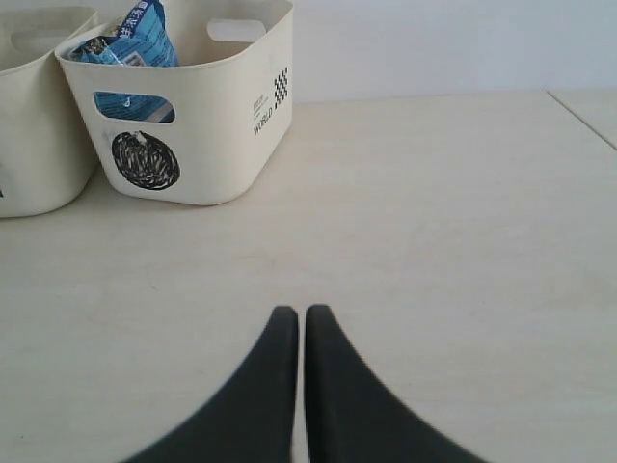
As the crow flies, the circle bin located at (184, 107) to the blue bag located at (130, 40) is 0.13 m.
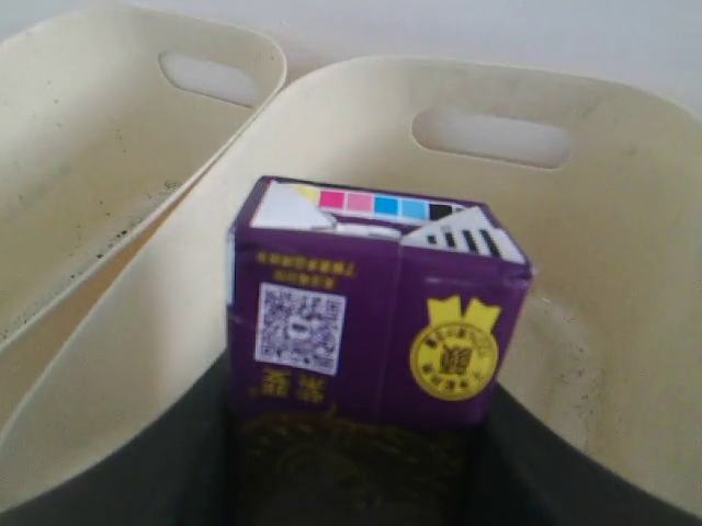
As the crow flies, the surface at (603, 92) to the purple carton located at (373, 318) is 0.21 m.
